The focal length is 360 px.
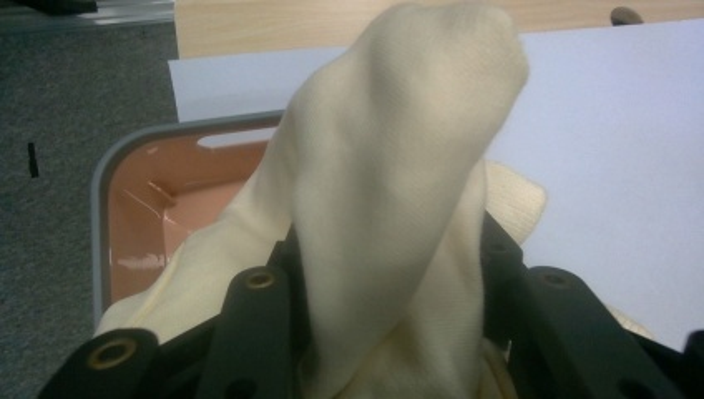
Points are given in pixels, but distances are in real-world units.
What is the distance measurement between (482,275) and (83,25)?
1437mm

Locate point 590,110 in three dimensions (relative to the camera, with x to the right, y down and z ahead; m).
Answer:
(0.258, -0.097, 0.388)

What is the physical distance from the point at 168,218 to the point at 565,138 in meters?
0.389

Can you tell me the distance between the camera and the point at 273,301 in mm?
66

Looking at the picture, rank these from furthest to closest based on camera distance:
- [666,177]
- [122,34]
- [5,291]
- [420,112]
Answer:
[122,34] → [5,291] → [666,177] → [420,112]

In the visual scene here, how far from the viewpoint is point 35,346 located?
0.872m

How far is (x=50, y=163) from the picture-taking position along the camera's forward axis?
3.229 feet

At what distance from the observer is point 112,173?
222 millimetres

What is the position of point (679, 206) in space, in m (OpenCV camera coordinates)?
(0.342, 0.007, 0.373)

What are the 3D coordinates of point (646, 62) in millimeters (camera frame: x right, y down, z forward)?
(344, -161, 418)

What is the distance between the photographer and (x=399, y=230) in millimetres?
75

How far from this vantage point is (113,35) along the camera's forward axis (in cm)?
110.3

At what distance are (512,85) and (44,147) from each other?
1.285 meters

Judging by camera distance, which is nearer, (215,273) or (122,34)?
(215,273)

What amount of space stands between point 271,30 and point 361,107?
0.346 metres

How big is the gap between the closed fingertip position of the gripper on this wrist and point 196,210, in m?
0.232

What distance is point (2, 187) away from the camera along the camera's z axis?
3.127ft

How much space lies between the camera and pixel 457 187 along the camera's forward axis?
0.077 m

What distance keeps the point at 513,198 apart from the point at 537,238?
260 millimetres

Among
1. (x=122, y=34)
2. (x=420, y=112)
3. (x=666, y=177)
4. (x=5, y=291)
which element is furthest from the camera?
(x=122, y=34)

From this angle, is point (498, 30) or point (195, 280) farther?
point (195, 280)

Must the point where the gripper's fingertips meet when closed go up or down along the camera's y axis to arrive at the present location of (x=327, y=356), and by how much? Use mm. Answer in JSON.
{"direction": "down", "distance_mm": 28}

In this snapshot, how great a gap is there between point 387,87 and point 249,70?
0.980 feet

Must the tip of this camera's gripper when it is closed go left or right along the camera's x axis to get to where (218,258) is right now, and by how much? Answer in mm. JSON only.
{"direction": "left", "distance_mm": 50}

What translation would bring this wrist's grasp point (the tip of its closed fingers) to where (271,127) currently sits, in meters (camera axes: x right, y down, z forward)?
(-0.064, -0.056, 0.128)

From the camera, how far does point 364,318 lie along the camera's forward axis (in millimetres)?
80

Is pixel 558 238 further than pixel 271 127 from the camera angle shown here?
Yes
